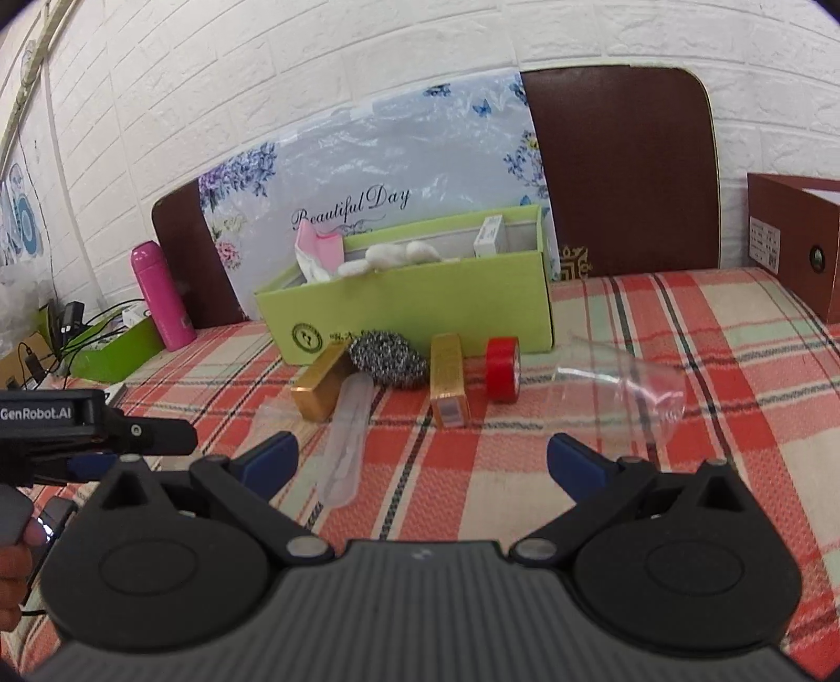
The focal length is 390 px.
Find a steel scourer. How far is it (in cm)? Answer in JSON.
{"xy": [389, 360], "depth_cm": 30.7}
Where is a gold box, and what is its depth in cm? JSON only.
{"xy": [321, 391], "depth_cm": 30.7}
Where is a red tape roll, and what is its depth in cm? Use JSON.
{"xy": [503, 370], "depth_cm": 25.9}
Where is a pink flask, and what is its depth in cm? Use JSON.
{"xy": [160, 297], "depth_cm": 56.4}
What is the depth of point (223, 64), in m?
0.417
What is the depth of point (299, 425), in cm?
30.8
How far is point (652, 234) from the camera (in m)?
0.380
